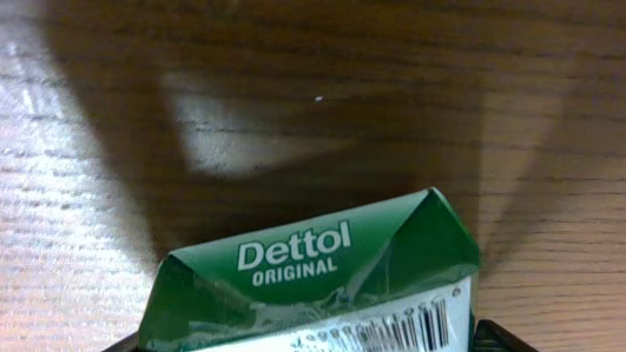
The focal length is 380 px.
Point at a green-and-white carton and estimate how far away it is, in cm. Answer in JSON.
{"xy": [310, 318], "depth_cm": 5.9}
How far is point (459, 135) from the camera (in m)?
0.071
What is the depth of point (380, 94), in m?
0.064
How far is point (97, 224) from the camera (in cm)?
7.5
